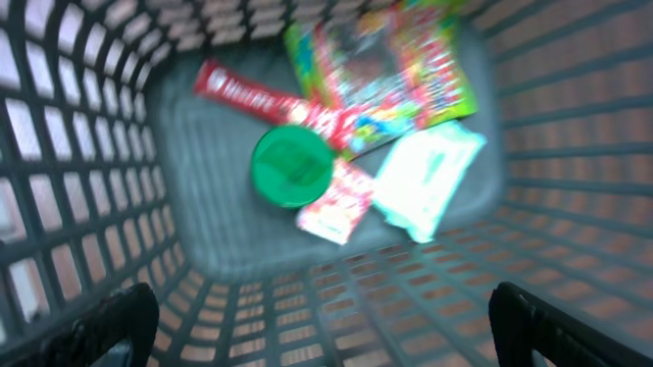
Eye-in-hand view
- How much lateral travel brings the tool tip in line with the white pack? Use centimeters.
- About 10.4 cm right, I think.
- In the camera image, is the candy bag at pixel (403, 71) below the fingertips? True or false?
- False.
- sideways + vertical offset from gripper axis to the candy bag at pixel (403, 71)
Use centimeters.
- Move the gripper 7.4 cm right and 2.9 cm up.
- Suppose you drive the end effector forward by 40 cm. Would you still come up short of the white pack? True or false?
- false
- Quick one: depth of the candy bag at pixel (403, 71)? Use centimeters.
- Depth: 31.9 cm.
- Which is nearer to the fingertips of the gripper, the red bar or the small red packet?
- That's the small red packet.
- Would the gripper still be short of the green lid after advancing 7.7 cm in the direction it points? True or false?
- true
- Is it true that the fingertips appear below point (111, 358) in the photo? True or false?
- False.
